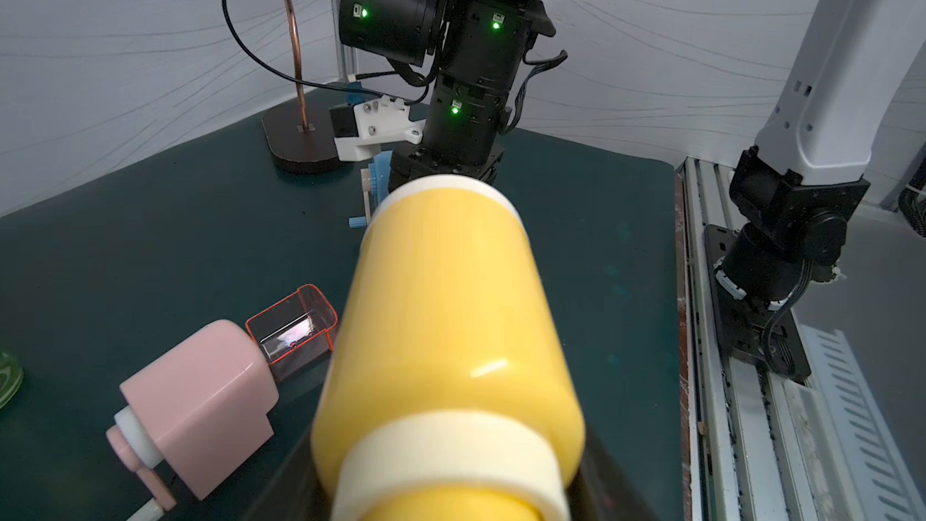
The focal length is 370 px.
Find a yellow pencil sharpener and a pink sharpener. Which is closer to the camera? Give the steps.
Yellow pencil sharpener: at (448, 317), depth ≈ 6.6 cm
Pink sharpener: at (199, 404), depth ≈ 20.5 cm
Depths: 6.6 < 20.5
Closer to the camera: yellow pencil sharpener
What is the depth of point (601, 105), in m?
0.677
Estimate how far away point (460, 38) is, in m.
0.245
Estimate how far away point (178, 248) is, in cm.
39.9
